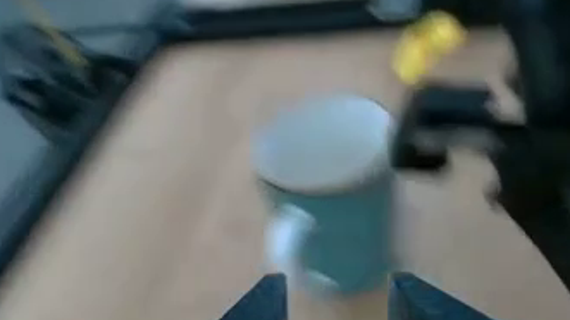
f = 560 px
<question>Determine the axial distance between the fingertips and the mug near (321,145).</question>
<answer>Around 238 millimeters</answer>
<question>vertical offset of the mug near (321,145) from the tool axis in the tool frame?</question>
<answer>Down 35 millimeters</answer>
